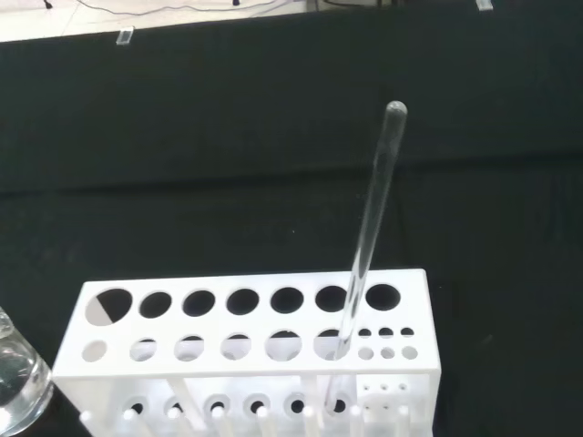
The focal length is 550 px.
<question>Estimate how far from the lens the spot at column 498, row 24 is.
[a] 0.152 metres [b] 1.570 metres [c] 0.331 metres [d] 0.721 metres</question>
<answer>[d] 0.721 metres</answer>
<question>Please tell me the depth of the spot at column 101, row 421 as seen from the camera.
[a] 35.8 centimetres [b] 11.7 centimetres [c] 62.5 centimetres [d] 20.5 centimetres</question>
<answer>[a] 35.8 centimetres</answer>
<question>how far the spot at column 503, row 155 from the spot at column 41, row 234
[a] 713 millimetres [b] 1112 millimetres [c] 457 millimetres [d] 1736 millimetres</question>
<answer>[c] 457 millimetres</answer>
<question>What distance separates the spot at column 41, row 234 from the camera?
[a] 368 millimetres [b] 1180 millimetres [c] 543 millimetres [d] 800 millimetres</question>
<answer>[c] 543 millimetres</answer>
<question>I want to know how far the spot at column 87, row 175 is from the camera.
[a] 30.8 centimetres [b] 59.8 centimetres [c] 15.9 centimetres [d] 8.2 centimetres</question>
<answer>[b] 59.8 centimetres</answer>
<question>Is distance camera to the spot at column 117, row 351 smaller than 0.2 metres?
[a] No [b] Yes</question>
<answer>[a] No</answer>
